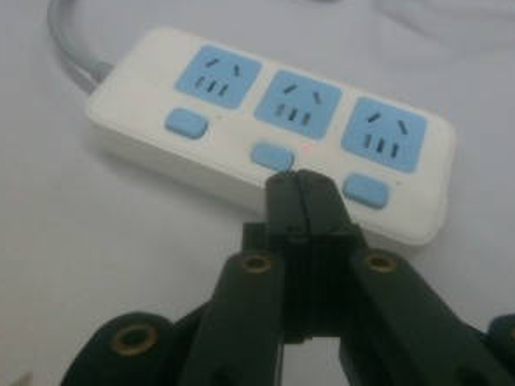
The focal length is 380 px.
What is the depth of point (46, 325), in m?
0.156
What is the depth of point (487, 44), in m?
0.252
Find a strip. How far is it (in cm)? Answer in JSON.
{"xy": [269, 128], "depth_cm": 17.3}
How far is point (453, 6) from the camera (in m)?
0.270
